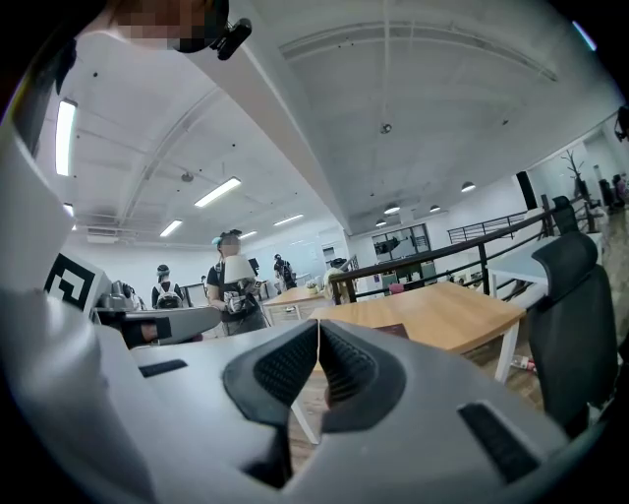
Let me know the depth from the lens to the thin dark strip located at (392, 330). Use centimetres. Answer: 63.8 centimetres
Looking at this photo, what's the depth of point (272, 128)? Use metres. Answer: 0.860 metres
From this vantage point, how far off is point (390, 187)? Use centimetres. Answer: 509.1 centimetres
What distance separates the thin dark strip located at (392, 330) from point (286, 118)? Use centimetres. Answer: 144.5 centimetres
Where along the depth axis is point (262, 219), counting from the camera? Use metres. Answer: 6.228 metres
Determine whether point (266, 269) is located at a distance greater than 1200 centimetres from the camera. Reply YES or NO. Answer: NO
